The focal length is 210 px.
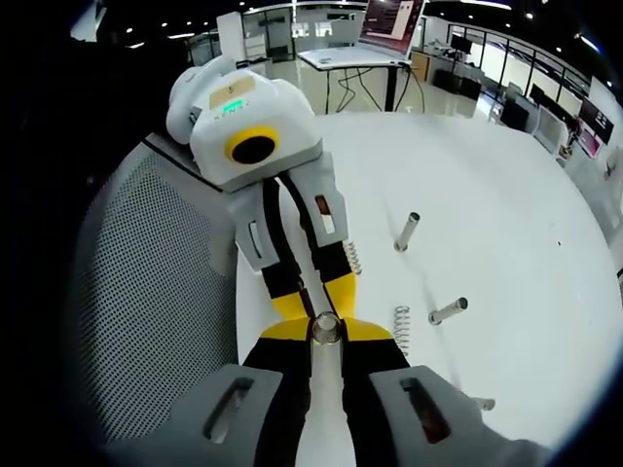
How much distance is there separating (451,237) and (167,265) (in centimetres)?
34.4

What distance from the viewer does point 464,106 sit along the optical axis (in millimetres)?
2652

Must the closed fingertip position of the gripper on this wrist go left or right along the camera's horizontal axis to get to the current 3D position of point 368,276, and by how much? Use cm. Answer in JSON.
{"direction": "right", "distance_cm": 5.0}

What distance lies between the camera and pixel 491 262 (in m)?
0.211

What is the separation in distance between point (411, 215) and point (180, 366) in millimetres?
274

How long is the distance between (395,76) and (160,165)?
0.792 m

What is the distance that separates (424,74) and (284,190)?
5.057m

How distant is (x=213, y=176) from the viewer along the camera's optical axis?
106 mm

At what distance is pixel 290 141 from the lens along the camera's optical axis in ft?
0.331

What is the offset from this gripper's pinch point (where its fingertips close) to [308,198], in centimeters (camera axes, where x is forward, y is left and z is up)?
(1.2, 1.2, 8.3)

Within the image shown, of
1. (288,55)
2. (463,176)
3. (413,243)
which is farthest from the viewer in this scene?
(288,55)

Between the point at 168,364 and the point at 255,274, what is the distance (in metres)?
0.145

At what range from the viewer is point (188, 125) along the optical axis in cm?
9.0

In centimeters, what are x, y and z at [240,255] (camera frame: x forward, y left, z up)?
(24.6, 9.9, -3.2)

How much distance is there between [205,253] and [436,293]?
10.83 inches

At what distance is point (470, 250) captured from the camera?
226 millimetres

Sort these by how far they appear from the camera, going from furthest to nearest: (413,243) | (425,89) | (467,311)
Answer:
(425,89) → (413,243) → (467,311)

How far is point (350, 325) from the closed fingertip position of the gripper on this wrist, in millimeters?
30

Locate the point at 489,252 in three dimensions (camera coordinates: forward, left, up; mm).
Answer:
(220, -242, -32)

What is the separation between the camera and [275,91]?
7.6 cm

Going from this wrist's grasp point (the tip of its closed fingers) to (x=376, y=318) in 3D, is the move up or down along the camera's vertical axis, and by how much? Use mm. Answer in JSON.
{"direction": "down", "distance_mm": 29}

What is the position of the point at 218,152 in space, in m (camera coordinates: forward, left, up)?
(0.088, 0.050, 0.038)

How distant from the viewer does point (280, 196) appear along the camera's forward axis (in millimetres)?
303

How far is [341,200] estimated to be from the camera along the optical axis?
0.450 ft

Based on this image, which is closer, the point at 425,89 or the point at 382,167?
the point at 382,167

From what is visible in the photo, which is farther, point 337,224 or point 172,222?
point 172,222

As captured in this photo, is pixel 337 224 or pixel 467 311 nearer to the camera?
pixel 337 224
